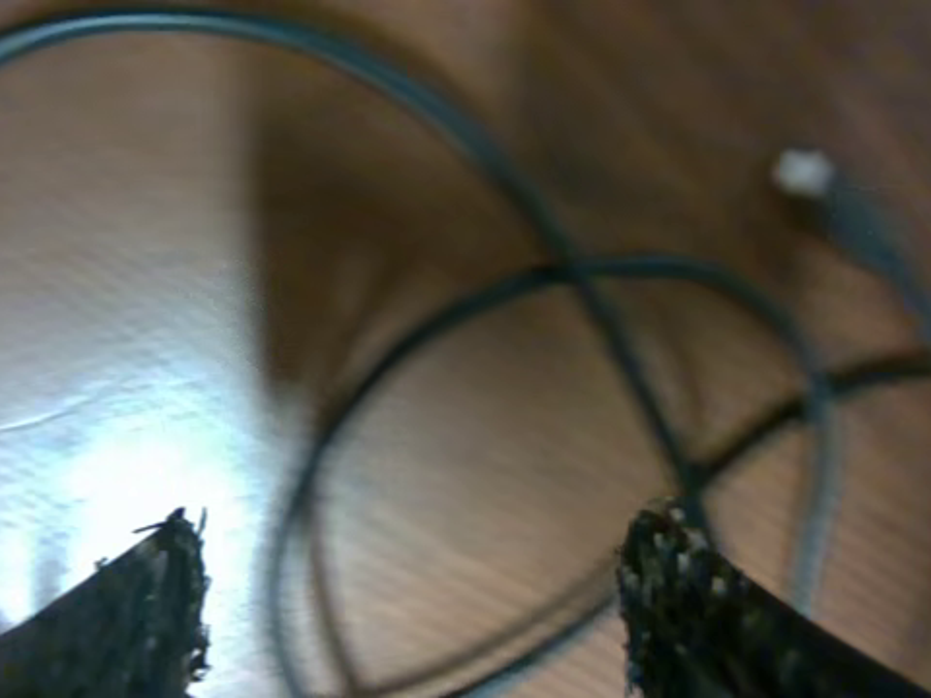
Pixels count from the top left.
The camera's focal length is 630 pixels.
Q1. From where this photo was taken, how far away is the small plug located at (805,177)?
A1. That's 5.3 in.

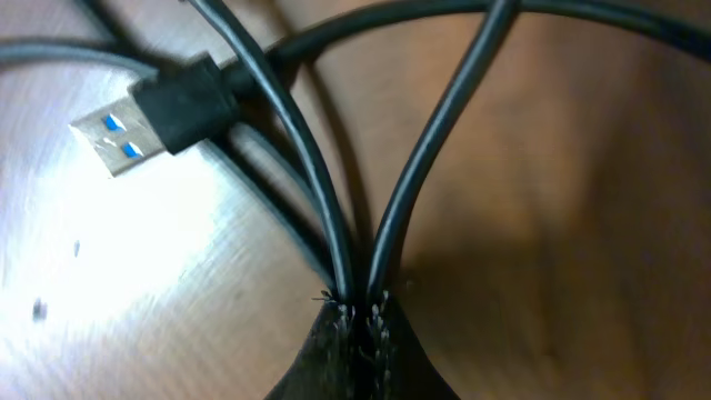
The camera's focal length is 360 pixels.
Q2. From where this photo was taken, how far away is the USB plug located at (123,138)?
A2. That's 3.3 in.

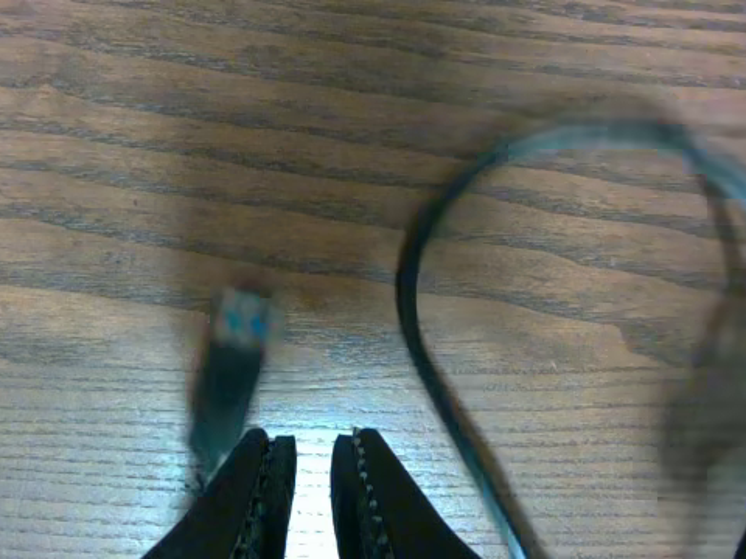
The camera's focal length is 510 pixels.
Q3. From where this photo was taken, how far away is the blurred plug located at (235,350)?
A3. That's 5.2 in.

